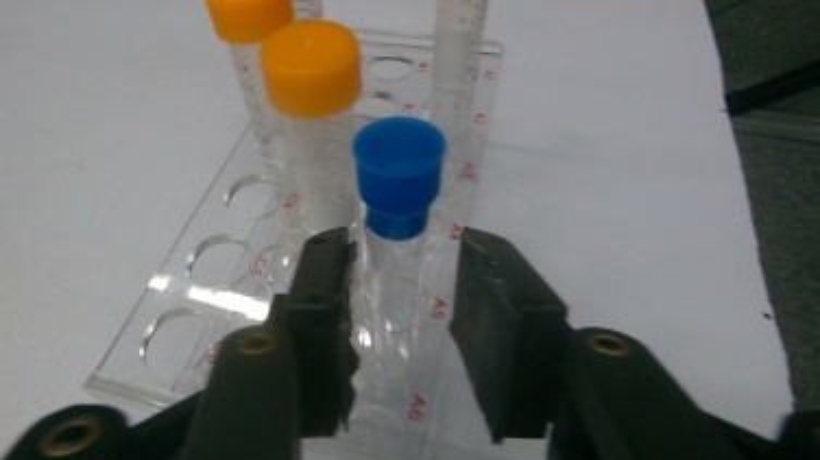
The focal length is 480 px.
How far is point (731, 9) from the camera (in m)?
1.381
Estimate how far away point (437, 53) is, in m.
0.161
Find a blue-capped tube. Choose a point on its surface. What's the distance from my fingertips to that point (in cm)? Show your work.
Where the fingertips would meet: pixel (394, 271), depth ≈ 11.2 cm
Blue-capped tube: pixel (398, 214), depth ≈ 8.7 cm
Forward = object depth - fingertip depth = 8.7 - 11.2 = -2.5 cm
Right of the fingertips ≈ -0.1 cm
Down from the fingertips ≈ -1.2 cm
Distance = sqrt(forward^2 + right^2 + down^2) = sqrt((-2.5)^2 + (-0.1)^2 + (-1.2)^2) = 2.8 cm
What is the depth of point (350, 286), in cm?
8.7
